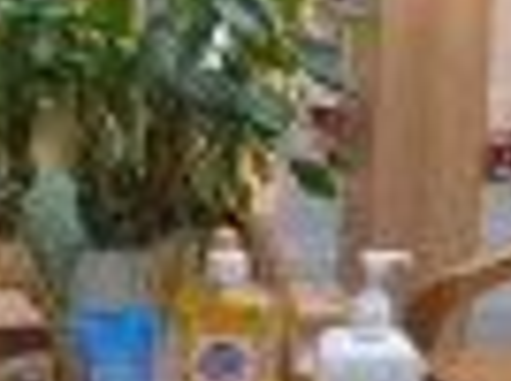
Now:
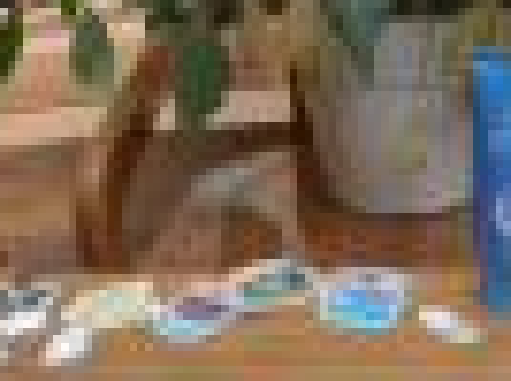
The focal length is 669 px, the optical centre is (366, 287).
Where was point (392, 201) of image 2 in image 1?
out of view
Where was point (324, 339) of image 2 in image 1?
out of view
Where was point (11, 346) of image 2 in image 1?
out of view
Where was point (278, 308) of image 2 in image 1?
out of view
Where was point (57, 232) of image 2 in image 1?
out of view
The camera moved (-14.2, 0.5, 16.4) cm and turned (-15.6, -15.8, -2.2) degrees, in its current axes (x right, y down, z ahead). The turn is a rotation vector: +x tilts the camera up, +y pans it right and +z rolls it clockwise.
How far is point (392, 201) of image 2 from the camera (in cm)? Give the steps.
Match in image 1: out of view, so can't triangulate
Estimated depth ≈ 85.1 cm
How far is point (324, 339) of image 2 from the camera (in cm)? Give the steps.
Match in image 1: out of view, so can't triangulate
Estimated depth ≈ 39.4 cm
